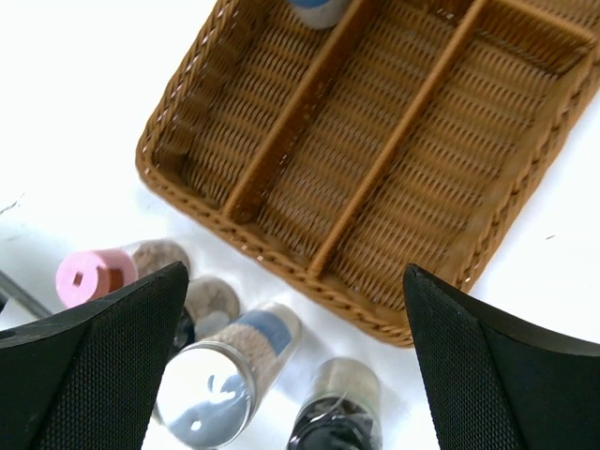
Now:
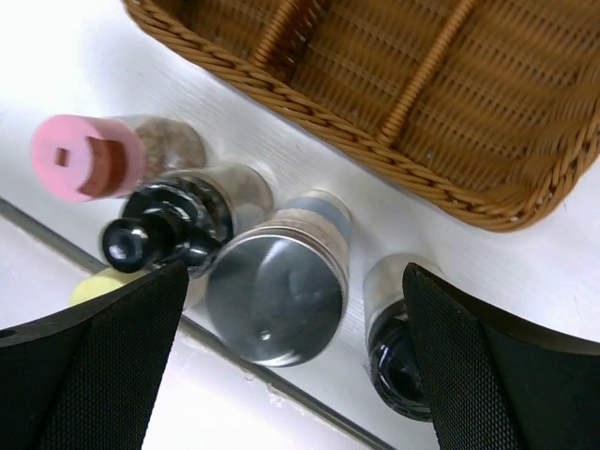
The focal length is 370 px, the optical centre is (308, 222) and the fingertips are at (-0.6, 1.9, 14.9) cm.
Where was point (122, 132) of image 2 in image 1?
[122, 259]
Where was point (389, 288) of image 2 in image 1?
[322, 387]
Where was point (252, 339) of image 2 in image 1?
[186, 426]
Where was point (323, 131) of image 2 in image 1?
[270, 265]
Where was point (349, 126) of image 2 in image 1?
[288, 261]
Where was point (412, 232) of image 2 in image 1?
[351, 339]
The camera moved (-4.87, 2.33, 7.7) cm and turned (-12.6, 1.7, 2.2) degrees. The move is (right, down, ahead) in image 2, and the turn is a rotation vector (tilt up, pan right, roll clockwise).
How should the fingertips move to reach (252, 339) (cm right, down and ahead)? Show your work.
In image 1: (186, 426)
Lens distortion: small
Without the rotation = (186, 426) rotated by (12.6, -1.7, -2.2) degrees = (191, 336)
Parallax in x = 191 - 252 = -61 px
Pixels from centre = 191 - 308 = -117 px
Depth = (focal length · move right - pixels from centre · move ahead) / parallax = (370 · (-4.87) - (-117) · 7.7) / (-61) = (-1801.9 - (-900.9)) / (-61) = -901 / (-61) = 14.8 cm
Right of the camera = (x - centre x) · depth / focal length = (252 - 308) · 14.8 / 370 = -2.2 cm
Down from the camera = (y - centre y) · depth / focal length = (339 - 222) · 14.8 / 370 = 4.7 cm
From the fingertips = (right, down, depth) - fingertips = (-2.2, 4.7, 14.8) - (-0.6, 1.9, 14.9) = (-1.6, 2.8, -0.1) cm
If I closed now, would that point be between the fingertips? maybe
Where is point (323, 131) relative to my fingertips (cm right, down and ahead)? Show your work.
In image 1: (270, 265)
Lens distortion: small
Without the rotation = (270, 265) rotated by (12.6, -1.7, -2.2) degrees = (259, 185)
Parallax in x = 259 - 323 = -64 px
Pixels from centre = 259 - 308 = -49 px
Depth = (focal length · move right - pixels from centre · move ahead) / parallax = (370 · (-4.87) - (-49) · 7.7) / (-64) = (-1801.9 - (-377.3)) / (-64) = -1424.6 / (-64) = 22.3 cm
Right of the camera = (x - centre x) · depth / focal length = (323 - 308) · 22.3 / 370 = 0.9 cm
Down from the camera = (y - centre y) · depth / focal length = (131 - 222) · 22.3 / 370 = -5.5 cm
From the fingertips = (right, down, depth) - fingertips = (0.9, -5.5, 22.3) - (-0.6, 1.9, 14.9) = (1.5, -7.4, 7.4) cm
If I closed now, would that point be between the fingertips? no
